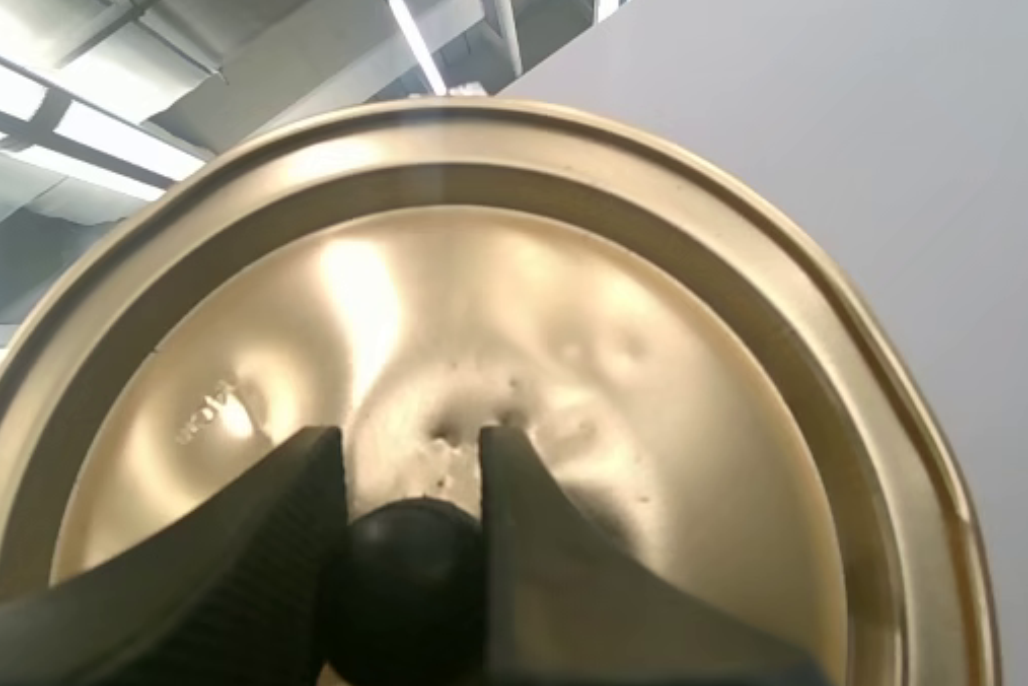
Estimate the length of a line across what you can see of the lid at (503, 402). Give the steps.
Physical span ≈ 15.2 cm
Endpoints: (15, 343), (947, 456)
Apparent span = sqrt((947 - 15)^2 + (456 - 343)^2) = 939 px
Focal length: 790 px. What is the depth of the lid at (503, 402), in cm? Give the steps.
Distance = focal length * physical span / apparent span = 790 * 15.2 / 939 = 12.8 cm
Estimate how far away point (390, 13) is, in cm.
253.6
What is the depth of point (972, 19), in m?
0.437
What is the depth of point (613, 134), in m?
0.138
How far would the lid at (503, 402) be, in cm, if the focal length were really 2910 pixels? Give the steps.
Distance = focal length * physical span / apparent span = 2910 * 15.2 / 939 = 47.1 cm
